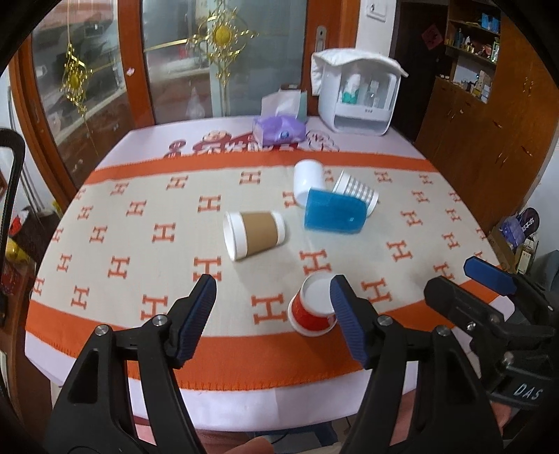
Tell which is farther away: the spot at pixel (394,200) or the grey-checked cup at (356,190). the spot at pixel (394,200)
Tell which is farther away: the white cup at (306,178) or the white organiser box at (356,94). the white organiser box
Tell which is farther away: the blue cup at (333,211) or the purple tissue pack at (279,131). the purple tissue pack
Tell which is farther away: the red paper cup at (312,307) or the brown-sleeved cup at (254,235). the brown-sleeved cup
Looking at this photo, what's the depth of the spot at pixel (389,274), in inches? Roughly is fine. approximately 13 in
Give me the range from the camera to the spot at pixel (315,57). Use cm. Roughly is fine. approximately 60 cm
